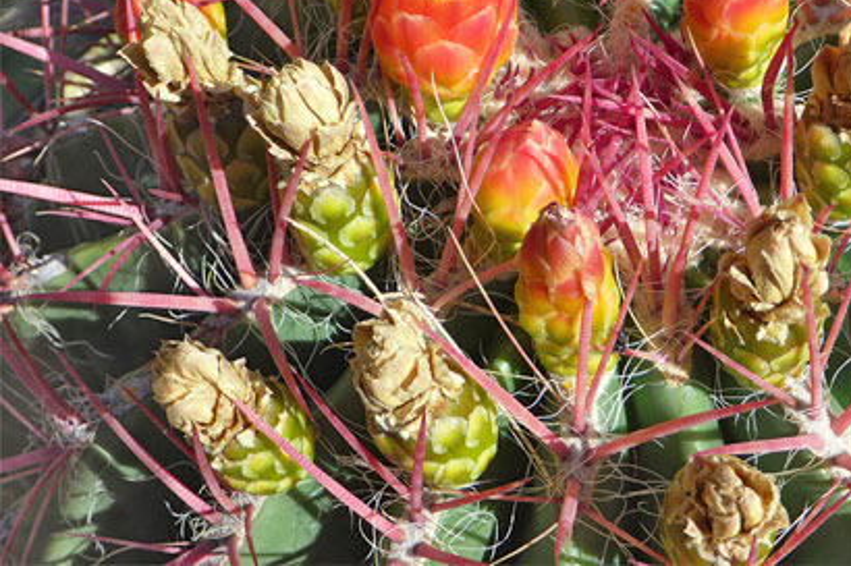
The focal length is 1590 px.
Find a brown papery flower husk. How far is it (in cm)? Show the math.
Position in the image: (401, 370)
Endpoints: (385, 303), (418, 430)
Size in the image = sqrt((418 - 385)^2 + (430 - 303)^2) = 131 px
Physical size ≈ 2.5 cm
Distance = focal length * physical size / size in the image = 1590 * 2.5 / 131 = 30.3 cm
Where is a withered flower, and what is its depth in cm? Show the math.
Position in the image: (779, 262)
Endpoints: (760, 312), (804, 197)
Size in the image = sqrt((804 - 760)^2 + (312 - 197)^2) = 123 px
Physical size ≈ 2.3 cm
Distance = focal length * physical size / size in the image = 1590 * 2.3 / 123 = 29.7 cm
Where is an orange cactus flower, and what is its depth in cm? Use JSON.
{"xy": [445, 15], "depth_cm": 33.5}
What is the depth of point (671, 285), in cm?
33.5
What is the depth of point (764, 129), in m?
0.368
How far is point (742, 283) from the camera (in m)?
0.310
